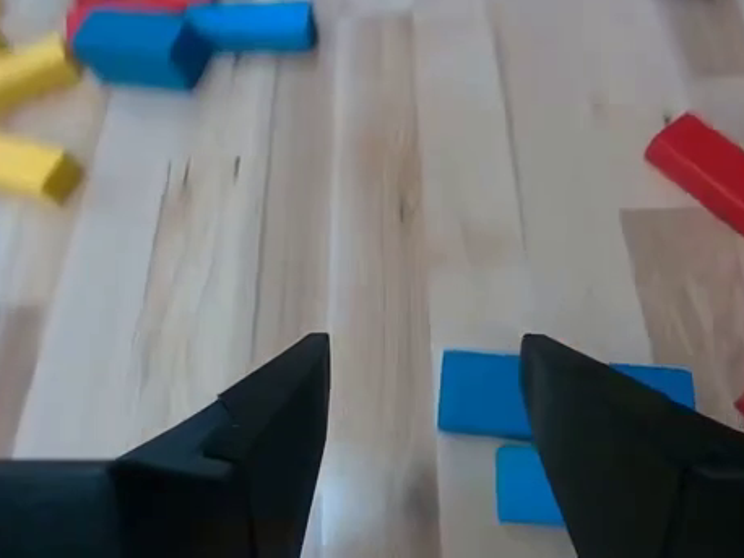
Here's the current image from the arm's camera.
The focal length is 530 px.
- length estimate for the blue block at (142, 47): 7.0 cm
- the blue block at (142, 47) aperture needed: 3.8 cm
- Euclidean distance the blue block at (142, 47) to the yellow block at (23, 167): 8.6 cm
